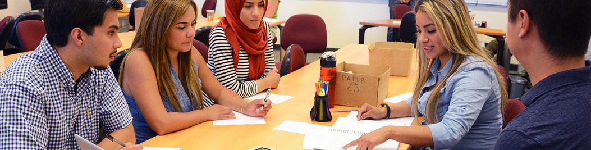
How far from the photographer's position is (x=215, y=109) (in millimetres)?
2052

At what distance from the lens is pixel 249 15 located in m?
2.75

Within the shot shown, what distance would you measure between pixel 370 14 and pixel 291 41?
2.81 meters

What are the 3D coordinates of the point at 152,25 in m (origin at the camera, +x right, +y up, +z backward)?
(-0.60, 0.21, -2.08)

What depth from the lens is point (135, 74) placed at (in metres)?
1.96

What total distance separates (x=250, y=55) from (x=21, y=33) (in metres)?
2.32

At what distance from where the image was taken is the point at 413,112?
6.92ft

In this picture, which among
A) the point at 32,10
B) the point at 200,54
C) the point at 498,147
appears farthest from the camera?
the point at 32,10

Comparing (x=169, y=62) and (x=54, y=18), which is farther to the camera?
(x=169, y=62)

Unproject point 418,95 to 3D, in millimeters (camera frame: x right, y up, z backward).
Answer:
(508, -84, -2066)

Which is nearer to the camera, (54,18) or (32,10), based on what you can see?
(54,18)

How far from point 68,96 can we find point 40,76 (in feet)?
0.41

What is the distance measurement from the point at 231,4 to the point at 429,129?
1.45 metres

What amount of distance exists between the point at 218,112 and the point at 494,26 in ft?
18.8

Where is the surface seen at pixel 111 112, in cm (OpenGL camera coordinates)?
(-63, -13, -172)

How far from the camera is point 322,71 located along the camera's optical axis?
223 cm

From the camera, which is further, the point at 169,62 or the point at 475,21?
the point at 475,21

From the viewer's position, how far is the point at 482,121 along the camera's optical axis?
182cm

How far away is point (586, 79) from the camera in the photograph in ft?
3.03

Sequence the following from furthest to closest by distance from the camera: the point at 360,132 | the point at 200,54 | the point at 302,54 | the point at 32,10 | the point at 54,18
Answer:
the point at 32,10, the point at 302,54, the point at 200,54, the point at 360,132, the point at 54,18

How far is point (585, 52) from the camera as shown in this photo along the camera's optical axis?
95cm

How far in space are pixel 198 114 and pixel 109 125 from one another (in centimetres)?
36

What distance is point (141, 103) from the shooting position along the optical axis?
194cm
